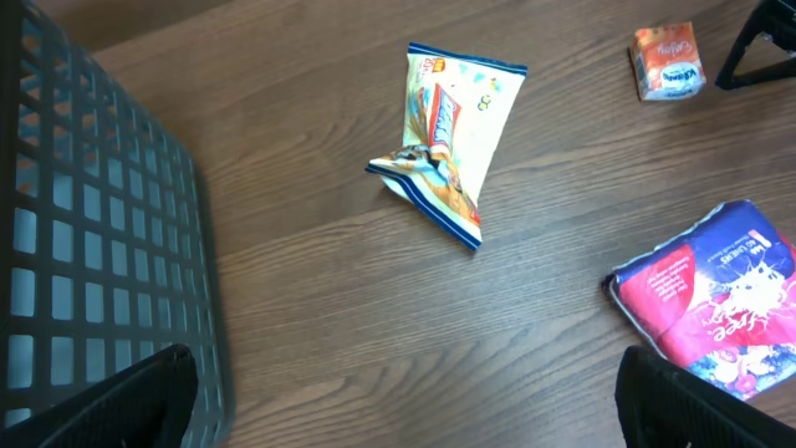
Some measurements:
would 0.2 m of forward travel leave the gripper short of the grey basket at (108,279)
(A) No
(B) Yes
A
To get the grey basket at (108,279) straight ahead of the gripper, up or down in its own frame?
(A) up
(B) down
B
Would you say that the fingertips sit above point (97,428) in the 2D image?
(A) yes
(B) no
A
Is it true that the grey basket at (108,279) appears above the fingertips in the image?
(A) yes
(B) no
A
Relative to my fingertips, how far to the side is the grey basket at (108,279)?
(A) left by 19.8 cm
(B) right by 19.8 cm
A
